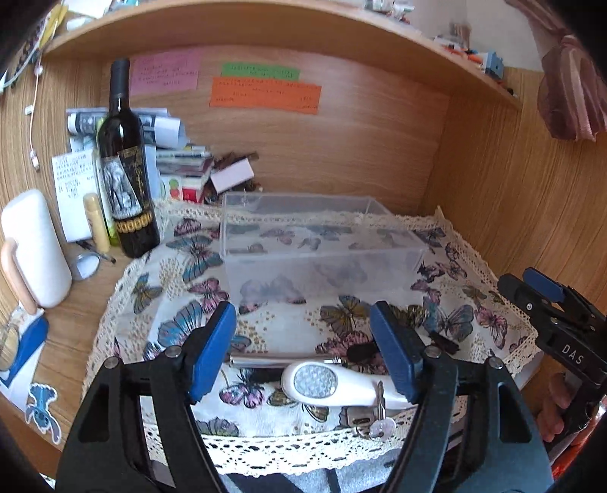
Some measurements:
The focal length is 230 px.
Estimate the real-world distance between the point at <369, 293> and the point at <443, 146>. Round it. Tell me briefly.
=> 0.42 metres or so.
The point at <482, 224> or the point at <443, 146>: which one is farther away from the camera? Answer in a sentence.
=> The farther one is the point at <443, 146>.
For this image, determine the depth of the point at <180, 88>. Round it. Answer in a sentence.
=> Its depth is about 0.32 metres.
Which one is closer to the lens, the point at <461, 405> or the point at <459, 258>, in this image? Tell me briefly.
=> the point at <461, 405>
